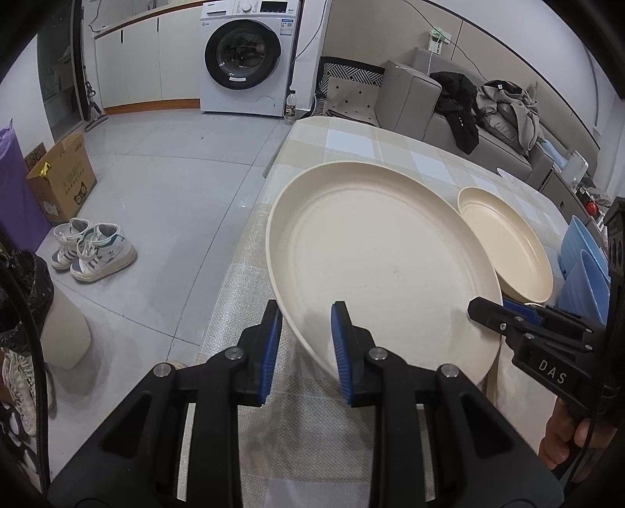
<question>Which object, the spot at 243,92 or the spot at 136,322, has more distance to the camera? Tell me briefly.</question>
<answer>I'd go with the spot at 243,92.</answer>
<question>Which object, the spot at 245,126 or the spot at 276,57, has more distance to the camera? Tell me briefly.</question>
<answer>I'd go with the spot at 245,126.</answer>
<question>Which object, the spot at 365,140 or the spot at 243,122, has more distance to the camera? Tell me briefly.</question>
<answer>I'd go with the spot at 243,122.</answer>
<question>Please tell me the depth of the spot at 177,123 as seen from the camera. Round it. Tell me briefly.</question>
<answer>Somewhere near 1.7 m.</answer>
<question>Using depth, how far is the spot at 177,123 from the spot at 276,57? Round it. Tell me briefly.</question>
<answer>Roughly 1.0 m.</answer>
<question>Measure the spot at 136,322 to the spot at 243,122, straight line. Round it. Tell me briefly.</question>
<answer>1.7 m or so.</answer>
